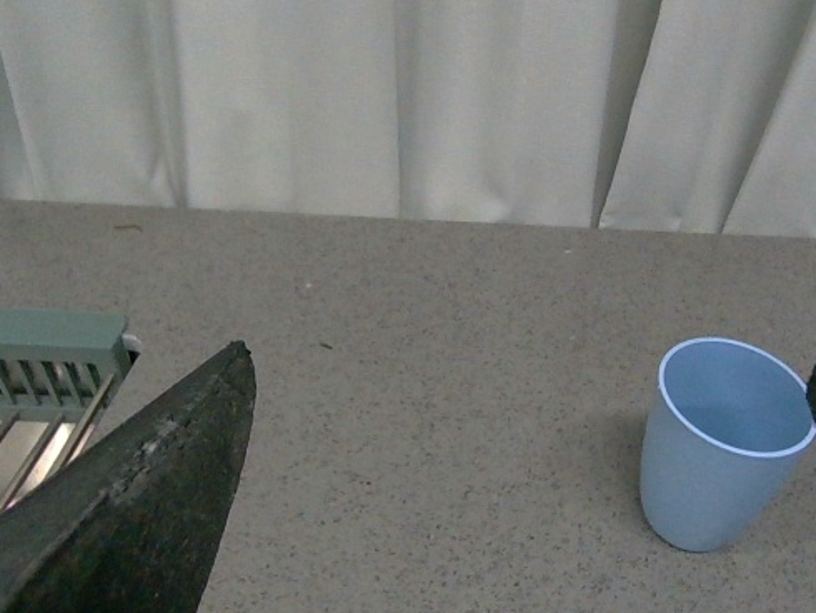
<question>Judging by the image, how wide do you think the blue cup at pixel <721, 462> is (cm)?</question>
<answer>roughly 7.7 centimetres</answer>
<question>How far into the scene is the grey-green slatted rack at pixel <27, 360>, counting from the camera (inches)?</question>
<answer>Looks like 18.5 inches.</answer>
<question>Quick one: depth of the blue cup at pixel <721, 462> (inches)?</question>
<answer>12.6 inches from the camera.</answer>
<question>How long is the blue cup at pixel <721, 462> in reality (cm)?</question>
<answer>12.0 centimetres, roughly.</answer>
